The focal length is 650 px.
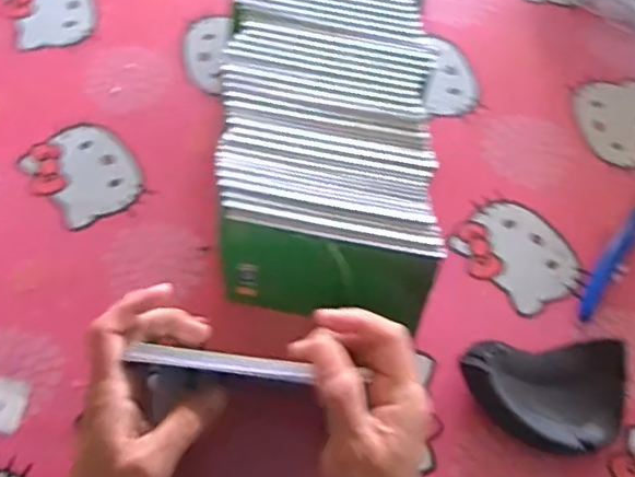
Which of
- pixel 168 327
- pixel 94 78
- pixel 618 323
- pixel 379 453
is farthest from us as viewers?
pixel 94 78

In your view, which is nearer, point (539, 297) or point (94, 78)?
point (539, 297)

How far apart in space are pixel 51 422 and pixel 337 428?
0.199m

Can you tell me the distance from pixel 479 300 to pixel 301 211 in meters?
0.145

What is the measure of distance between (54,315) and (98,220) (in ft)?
0.236

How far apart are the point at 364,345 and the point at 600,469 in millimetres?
185

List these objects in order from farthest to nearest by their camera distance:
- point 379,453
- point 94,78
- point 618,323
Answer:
point 94,78 → point 618,323 → point 379,453

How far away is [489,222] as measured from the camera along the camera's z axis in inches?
18.57

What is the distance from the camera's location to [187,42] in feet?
1.701

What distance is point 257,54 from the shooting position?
437mm

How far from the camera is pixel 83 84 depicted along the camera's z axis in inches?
19.67

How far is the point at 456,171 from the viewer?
485mm

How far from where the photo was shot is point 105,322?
14.16 inches

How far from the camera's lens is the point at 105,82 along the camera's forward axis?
1.650ft

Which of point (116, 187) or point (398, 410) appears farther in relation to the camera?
point (116, 187)

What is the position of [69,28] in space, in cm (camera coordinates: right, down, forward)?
(-20.4, -17.3, 52.1)

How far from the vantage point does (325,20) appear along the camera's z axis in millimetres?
452

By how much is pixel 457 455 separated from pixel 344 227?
0.162m

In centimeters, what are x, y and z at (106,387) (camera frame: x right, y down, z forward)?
(-11.1, 7.7, 35.0)

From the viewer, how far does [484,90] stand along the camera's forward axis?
51.3cm

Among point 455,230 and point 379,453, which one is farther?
point 455,230

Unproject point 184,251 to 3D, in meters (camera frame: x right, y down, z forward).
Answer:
(-0.093, 0.008, 0.459)

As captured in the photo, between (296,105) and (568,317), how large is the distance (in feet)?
0.769
